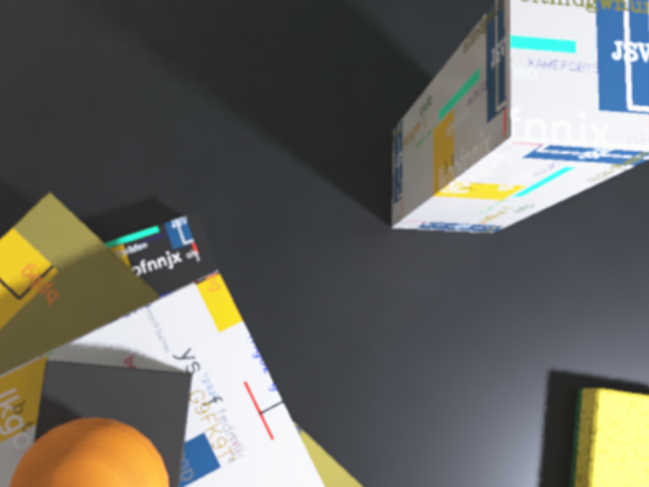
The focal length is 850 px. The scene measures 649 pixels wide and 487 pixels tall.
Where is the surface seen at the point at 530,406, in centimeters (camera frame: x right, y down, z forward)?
(12.8, 10.2, 53.0)

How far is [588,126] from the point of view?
0.333 metres

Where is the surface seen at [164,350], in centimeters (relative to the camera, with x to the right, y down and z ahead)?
(-7.7, 5.2, 41.0)

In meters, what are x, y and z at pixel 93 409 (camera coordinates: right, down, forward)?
(-0.103, 0.074, 0.382)

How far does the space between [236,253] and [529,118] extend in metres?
0.238

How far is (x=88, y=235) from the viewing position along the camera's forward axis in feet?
1.464

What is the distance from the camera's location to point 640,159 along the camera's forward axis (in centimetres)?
35.2

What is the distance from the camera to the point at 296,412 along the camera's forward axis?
1.672ft

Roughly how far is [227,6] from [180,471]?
300 mm

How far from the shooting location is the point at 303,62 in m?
0.542

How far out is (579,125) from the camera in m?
0.332

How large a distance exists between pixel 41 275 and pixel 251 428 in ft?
0.446

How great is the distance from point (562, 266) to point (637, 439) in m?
0.114

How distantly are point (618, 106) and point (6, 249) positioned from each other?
1.003 feet

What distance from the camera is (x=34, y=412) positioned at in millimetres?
398

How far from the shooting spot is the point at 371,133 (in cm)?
54.2

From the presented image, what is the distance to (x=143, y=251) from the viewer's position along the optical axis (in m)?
0.490
